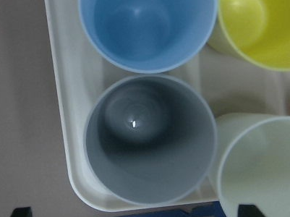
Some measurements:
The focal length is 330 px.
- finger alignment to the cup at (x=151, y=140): 2.2cm to the right and 1.1cm up
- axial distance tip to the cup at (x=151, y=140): 9.8cm
